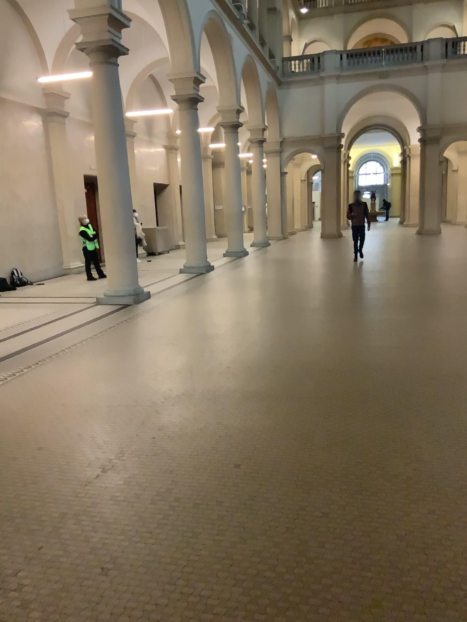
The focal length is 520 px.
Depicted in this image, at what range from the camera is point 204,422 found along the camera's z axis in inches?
148

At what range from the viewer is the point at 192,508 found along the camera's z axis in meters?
2.68

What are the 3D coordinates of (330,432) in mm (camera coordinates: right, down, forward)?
(665, 868, 3486)

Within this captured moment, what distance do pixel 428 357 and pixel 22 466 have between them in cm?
363

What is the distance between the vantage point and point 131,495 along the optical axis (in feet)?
9.27

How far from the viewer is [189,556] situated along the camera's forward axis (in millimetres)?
2303

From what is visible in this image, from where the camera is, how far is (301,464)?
309 cm

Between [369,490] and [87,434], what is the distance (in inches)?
76.9

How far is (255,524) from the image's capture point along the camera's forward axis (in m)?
2.51

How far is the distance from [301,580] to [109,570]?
0.83m

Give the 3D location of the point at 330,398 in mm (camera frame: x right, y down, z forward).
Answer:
(780, 749, 4090)

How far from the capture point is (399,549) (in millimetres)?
2297

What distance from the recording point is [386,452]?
317 centimetres

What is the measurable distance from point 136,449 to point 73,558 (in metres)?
1.07

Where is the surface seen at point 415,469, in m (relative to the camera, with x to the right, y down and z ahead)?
(1.05, 0.95, 2.96)

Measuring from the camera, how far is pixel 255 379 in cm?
460
